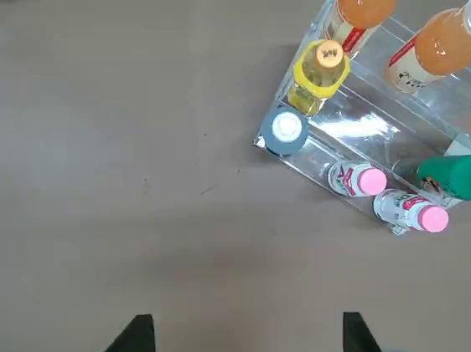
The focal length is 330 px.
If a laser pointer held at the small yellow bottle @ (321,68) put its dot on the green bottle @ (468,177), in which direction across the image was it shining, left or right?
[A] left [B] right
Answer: B
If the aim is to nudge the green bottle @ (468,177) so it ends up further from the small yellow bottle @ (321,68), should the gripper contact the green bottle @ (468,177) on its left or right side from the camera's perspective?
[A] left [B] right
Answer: A
